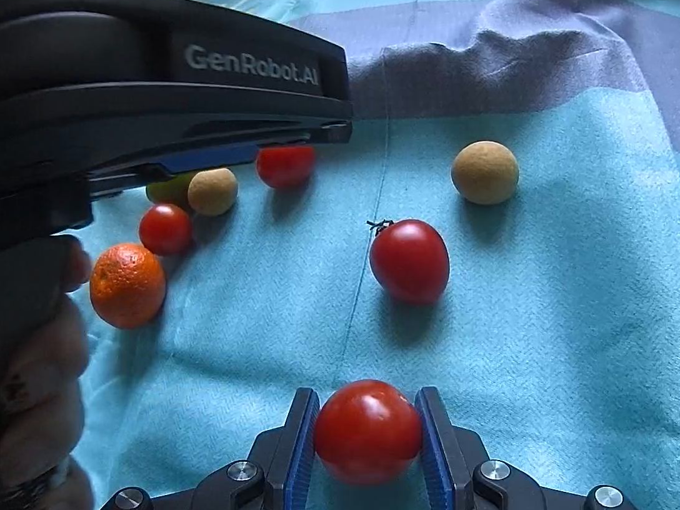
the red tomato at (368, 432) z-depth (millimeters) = 96
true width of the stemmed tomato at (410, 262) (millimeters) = 28
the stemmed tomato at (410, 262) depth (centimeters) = 12.7
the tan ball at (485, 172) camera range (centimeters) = 13.5
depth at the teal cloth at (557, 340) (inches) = 4.7
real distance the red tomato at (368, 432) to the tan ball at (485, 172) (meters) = 0.101
